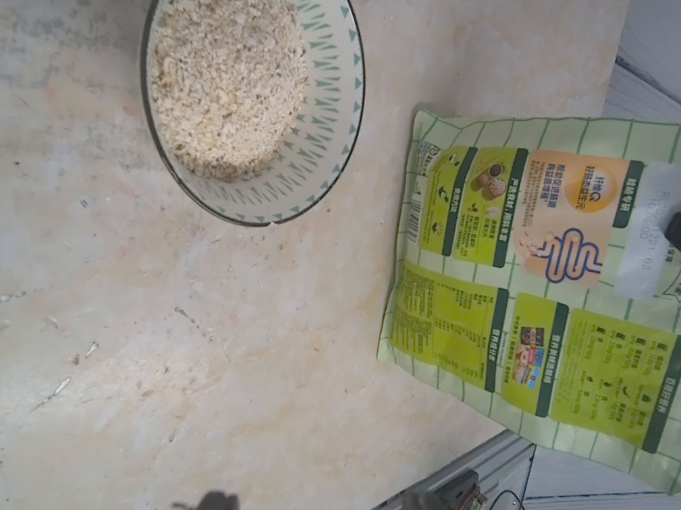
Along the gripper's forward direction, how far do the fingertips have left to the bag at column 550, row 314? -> Close to 177 mm.
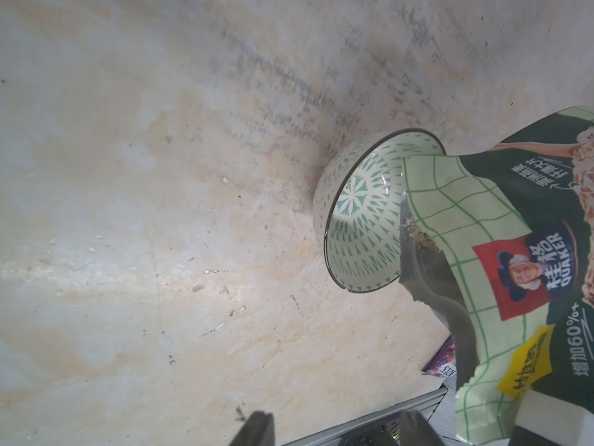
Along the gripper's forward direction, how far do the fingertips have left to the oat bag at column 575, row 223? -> Close to 73 mm.
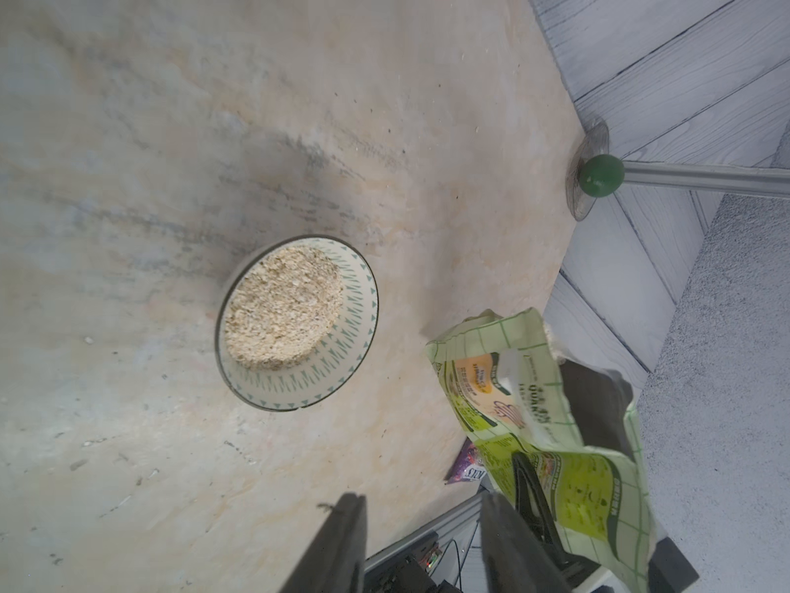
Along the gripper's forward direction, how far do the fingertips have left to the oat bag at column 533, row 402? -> Close to 104 mm.
